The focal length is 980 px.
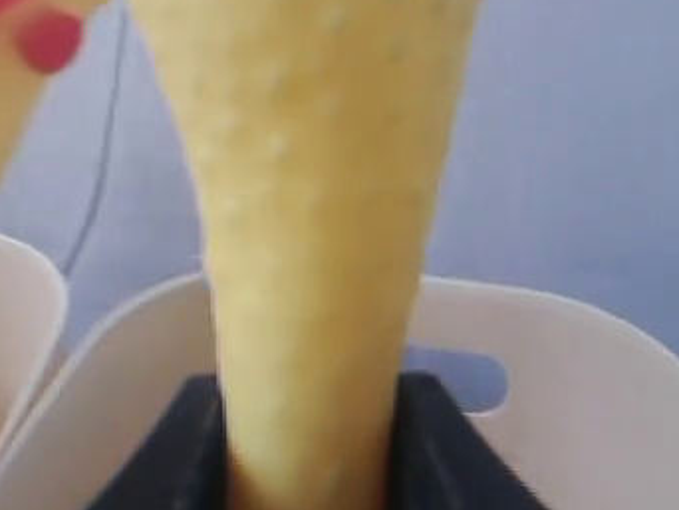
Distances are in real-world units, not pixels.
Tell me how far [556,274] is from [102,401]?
273mm

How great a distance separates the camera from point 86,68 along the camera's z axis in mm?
491

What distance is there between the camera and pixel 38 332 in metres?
0.327

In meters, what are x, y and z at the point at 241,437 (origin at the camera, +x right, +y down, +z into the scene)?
(-0.010, 0.019, 0.105)

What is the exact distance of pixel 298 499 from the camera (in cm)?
10.4

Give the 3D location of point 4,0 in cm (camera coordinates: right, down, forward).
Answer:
(-5.3, -4.0, 15.2)

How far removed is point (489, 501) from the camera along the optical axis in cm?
8.8

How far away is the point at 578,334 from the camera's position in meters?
0.304

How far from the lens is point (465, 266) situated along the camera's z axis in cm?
50.0

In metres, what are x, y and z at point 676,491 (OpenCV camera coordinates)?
(0.089, 0.062, 0.268)

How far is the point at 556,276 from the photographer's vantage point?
491mm

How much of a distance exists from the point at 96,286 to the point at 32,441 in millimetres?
326

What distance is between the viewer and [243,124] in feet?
0.294

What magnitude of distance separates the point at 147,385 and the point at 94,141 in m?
0.245

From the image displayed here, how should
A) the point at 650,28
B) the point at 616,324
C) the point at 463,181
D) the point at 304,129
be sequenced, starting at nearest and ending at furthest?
the point at 304,129, the point at 616,324, the point at 650,28, the point at 463,181

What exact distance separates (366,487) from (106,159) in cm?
44.0

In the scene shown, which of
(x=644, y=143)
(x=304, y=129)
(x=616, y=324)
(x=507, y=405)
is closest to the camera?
(x=304, y=129)

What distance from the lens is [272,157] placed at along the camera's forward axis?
91 mm

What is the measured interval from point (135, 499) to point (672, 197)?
0.405m

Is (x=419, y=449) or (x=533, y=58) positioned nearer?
(x=419, y=449)

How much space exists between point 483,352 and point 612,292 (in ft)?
0.630

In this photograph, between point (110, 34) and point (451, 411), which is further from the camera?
point (110, 34)

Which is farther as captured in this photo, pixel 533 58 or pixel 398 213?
pixel 533 58
